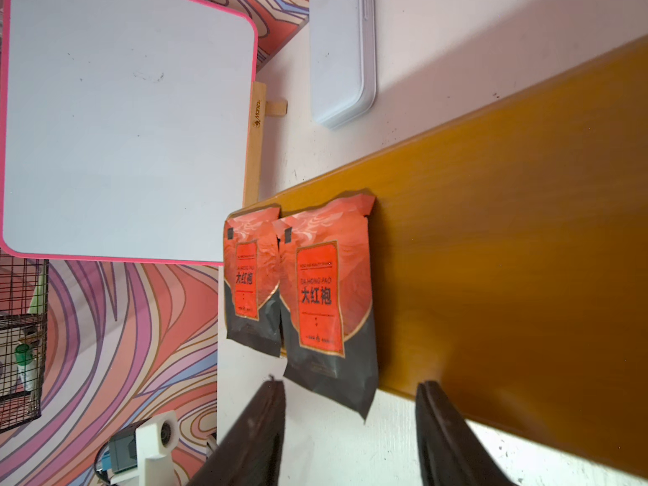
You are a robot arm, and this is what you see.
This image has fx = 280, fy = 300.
tool-frame up/down offset to the red tea bag at <325, 265> ... Up by 0.6 in.
sideways alignment to the red tea bag at <325, 265> ... Left by 0.6 in.
the red tea bag at <325, 265> forward separation from the fingertips along the gripper's axis ... 2.1 in.
